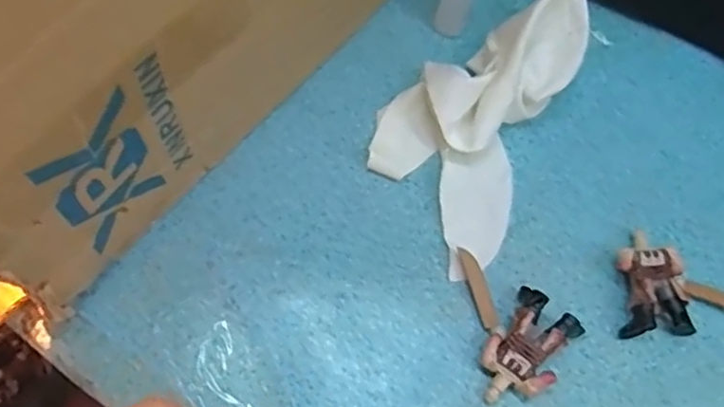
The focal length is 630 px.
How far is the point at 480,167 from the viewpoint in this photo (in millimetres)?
374

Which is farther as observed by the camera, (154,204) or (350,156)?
(350,156)

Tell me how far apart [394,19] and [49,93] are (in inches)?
9.92

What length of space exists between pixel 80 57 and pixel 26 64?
0.071 ft

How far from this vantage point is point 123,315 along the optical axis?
1.082 feet

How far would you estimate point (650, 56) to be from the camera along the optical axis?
41.4 centimetres

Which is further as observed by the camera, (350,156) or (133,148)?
(350,156)

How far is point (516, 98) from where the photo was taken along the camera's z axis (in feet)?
1.196

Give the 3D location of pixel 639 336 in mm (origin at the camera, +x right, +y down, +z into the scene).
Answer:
(147, 71, 330)

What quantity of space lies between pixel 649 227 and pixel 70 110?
29.9 centimetres

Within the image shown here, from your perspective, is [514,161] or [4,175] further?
[514,161]

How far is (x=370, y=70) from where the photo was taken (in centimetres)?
40.8

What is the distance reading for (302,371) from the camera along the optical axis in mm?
316

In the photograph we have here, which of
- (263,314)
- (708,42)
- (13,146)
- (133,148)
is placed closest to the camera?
(13,146)

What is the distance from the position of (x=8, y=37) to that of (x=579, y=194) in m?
0.291

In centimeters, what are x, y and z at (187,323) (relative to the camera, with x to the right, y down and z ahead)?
(-9.1, 6.3, 32.6)

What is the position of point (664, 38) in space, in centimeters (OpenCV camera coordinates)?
(19.5, -10.5, 41.8)

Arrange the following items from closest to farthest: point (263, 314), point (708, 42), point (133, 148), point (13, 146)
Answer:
point (13, 146), point (133, 148), point (263, 314), point (708, 42)

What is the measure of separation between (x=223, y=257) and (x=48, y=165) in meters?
0.117

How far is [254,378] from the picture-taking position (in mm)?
315

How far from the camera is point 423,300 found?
336mm

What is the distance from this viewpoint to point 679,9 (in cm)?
40.6

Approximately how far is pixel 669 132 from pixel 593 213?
7.7 cm
